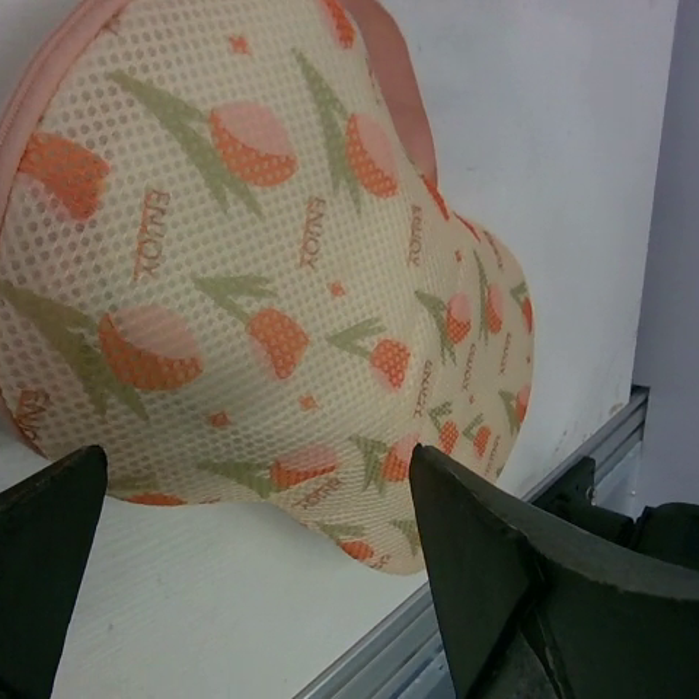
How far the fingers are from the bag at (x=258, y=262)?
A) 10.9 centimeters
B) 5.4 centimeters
B)

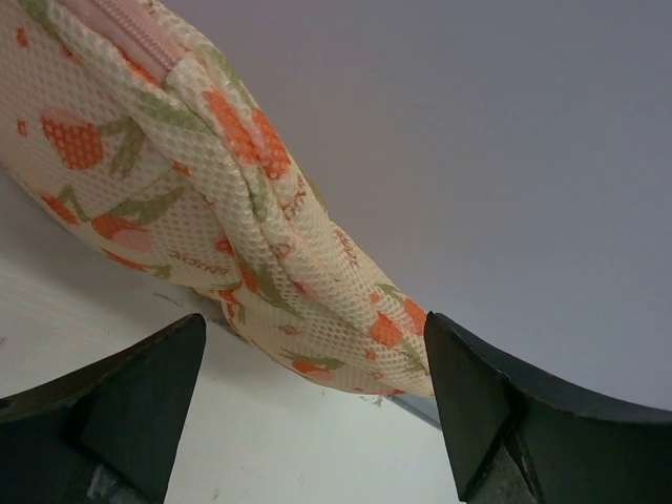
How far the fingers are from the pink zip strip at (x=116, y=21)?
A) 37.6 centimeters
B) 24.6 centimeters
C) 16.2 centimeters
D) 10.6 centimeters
D)

